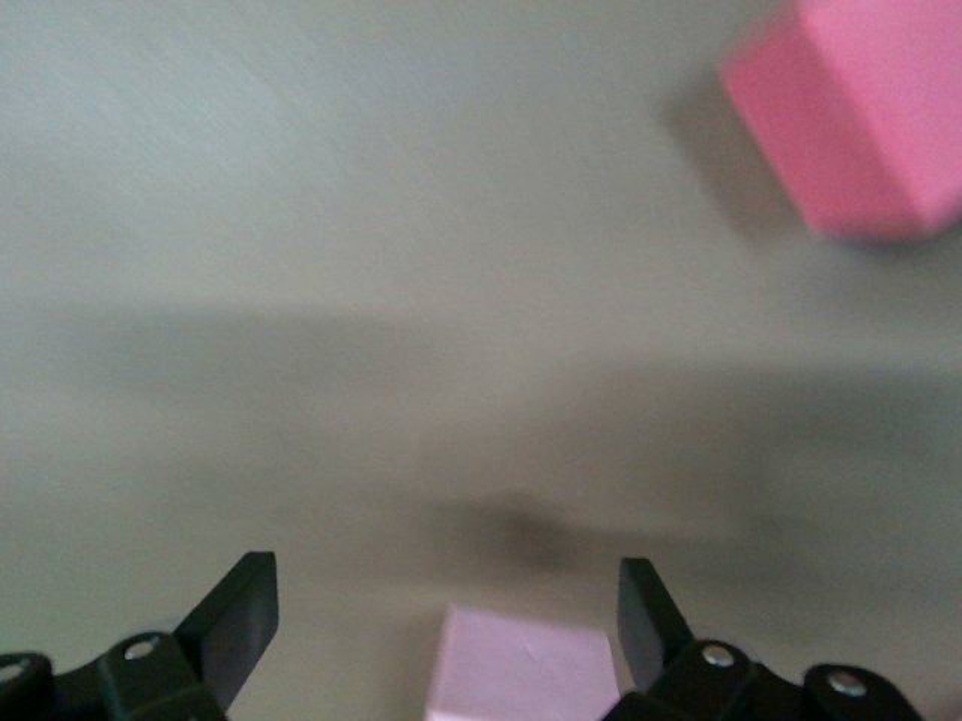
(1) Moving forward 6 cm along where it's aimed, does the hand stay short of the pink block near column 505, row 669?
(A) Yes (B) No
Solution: B
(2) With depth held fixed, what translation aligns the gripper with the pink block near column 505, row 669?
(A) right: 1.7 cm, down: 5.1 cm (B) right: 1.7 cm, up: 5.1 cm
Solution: A
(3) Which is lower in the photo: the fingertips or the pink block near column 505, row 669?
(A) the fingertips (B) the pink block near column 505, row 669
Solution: B
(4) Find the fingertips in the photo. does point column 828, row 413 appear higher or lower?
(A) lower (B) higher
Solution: B
